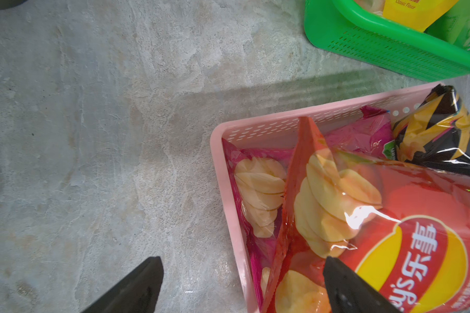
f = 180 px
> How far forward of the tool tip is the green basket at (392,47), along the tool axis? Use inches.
The green basket at (392,47): 9.1 inches.
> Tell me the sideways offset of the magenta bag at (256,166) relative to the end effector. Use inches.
Roughly 0.5 inches to the right.
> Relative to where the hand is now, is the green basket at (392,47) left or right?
Right!
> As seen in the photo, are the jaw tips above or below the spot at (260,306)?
In the photo, the jaw tips are above the spot at (260,306).
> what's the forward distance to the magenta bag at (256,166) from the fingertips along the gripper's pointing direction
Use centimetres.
8.9 centimetres.
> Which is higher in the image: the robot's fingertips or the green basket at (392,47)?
In the image, the green basket at (392,47) appears higher than the robot's fingertips.
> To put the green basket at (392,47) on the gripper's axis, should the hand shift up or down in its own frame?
To aim directly at the green basket at (392,47), the end effector must shift, in its own frame, up.
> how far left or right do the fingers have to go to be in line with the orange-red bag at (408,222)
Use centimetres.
Roughly 9.9 centimetres to the right for the orange-red bag at (408,222).
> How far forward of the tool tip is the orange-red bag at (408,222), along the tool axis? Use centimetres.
Close to 1.7 centimetres.
